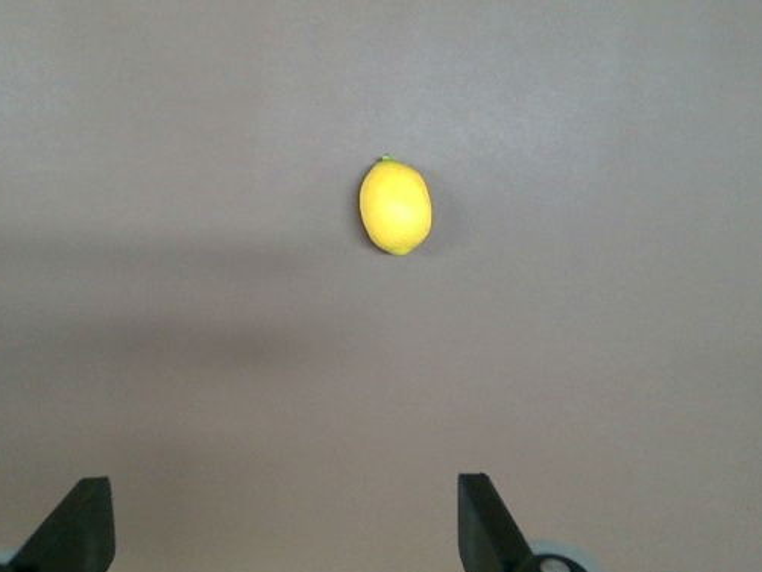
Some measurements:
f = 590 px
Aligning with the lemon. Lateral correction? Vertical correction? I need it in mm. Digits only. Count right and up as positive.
75, 84
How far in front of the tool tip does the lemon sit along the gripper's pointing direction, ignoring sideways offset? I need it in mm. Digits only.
373
